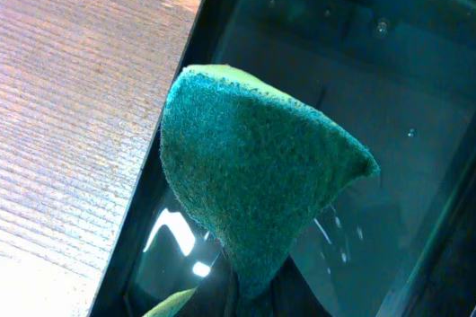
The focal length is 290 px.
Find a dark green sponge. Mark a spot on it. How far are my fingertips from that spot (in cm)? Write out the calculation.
Where the fingertips would meet: at (250, 259), depth ≈ 9.5 cm
Dark green sponge: at (262, 161), depth ≈ 7.4 cm
Ahead = object depth - fingertip depth = 7.4 - 9.5 = -2.1 cm
Right of the fingertips ≈ 0.3 cm
Down from the fingertips ≈ -3.2 cm
Total distance = √(ahead² + right² + down²) = √((-2.1)² + 0.3² + (-3.2)²) = 3.8 cm
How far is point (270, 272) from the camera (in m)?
0.075
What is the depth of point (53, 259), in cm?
18.7
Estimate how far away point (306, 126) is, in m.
0.075
